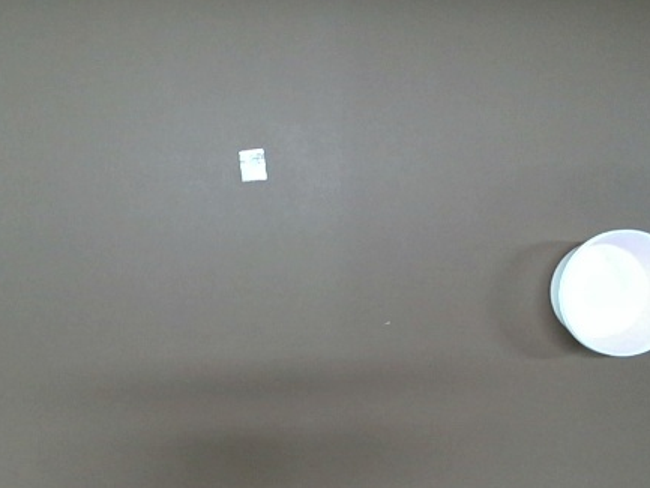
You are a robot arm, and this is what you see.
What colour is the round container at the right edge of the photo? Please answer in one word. White
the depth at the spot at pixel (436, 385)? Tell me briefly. 0.590 m from the camera.
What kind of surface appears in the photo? The surface is plain, flat and greyish-brown.
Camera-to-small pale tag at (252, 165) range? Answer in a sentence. It's 0.580 m away.
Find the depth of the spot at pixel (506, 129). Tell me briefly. 0.599 m from the camera.
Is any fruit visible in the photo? No, there is no fruit visible in the photo.
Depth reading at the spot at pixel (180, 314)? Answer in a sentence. It's 0.572 m away.
